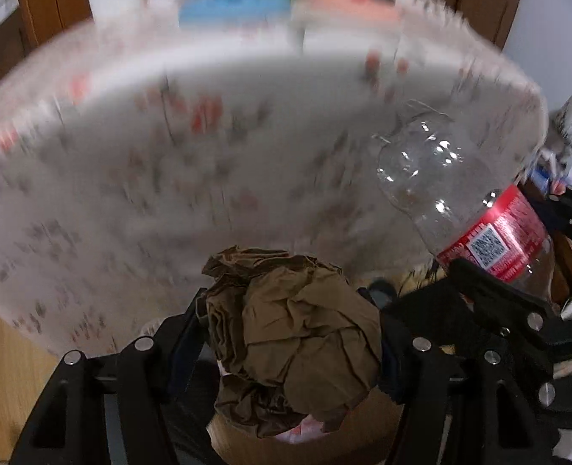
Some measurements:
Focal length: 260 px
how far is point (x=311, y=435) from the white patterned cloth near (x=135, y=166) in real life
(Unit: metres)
0.485 meters.
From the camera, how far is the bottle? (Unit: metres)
0.083 meters.
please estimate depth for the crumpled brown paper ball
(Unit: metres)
0.071 meters.
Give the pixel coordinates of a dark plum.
Not found.
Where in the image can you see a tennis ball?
Can't see any tennis ball.
